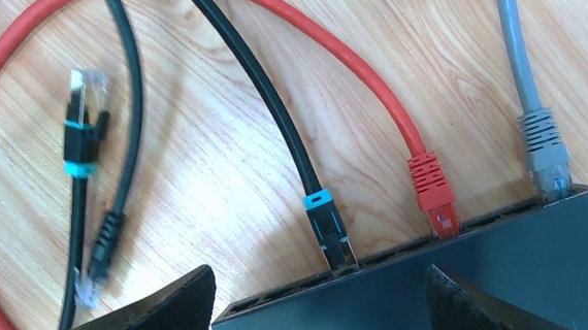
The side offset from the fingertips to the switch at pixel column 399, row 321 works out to 3.1 cm to the right.
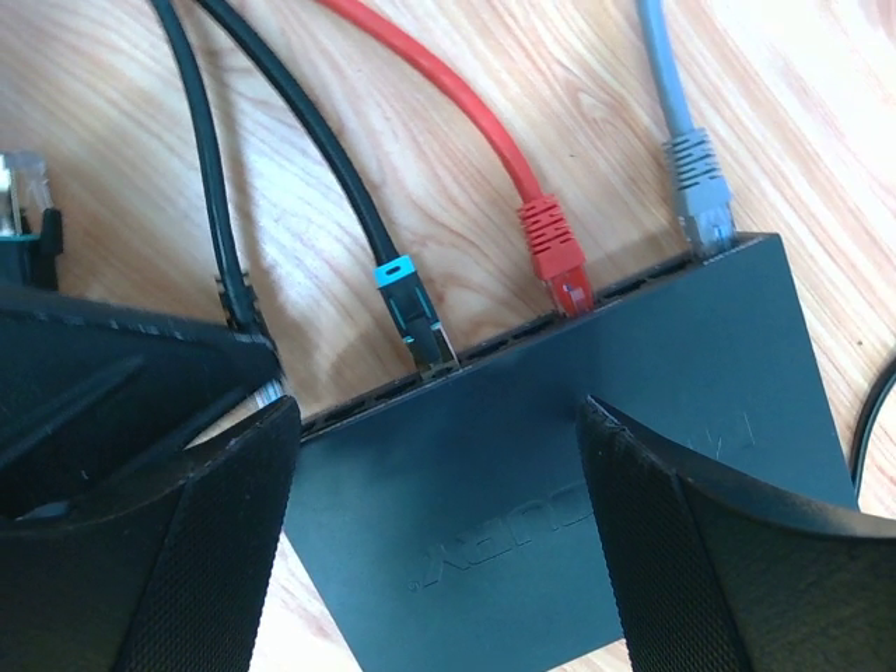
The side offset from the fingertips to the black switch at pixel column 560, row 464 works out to 3.5 cm to the right.
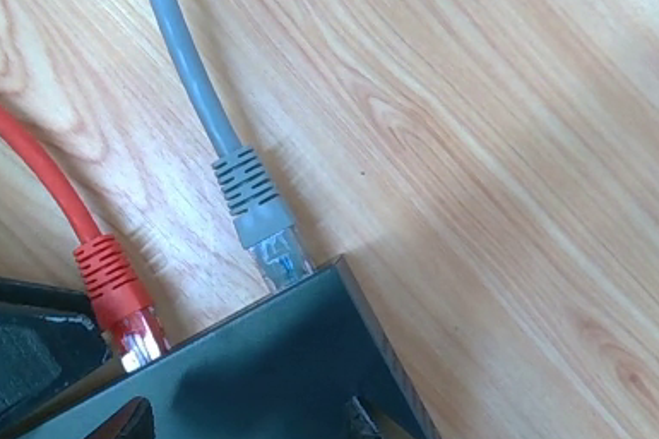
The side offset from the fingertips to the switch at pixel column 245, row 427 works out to 0.1 cm to the left.
